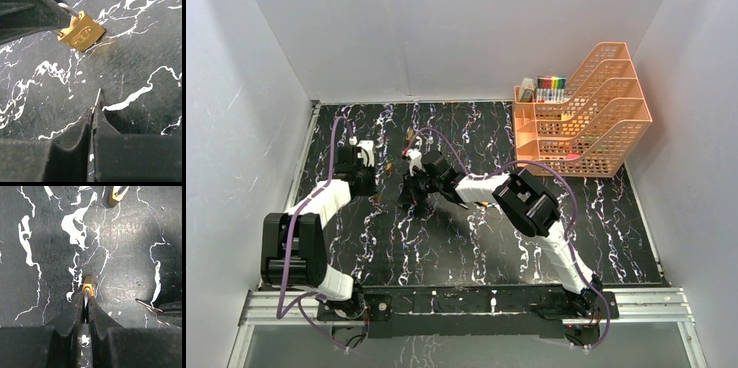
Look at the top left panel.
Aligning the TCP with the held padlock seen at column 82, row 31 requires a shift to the left.
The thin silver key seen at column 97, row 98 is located 2.0 centimeters from the end effector's fingertips.
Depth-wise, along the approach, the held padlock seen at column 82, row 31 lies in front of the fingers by 6.2 centimeters.
